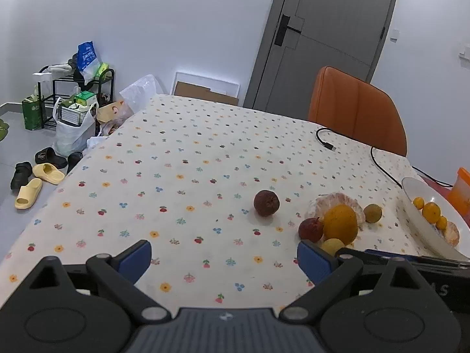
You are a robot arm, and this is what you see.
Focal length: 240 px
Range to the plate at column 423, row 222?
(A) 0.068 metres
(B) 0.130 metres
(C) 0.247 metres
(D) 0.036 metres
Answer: C
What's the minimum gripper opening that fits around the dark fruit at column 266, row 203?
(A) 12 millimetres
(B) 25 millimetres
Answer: B
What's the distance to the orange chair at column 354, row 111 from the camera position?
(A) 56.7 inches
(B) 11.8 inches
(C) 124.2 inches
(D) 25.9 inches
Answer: D
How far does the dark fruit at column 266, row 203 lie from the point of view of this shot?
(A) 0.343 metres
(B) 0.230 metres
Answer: B
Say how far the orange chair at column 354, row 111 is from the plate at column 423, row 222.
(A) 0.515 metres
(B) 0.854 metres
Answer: A
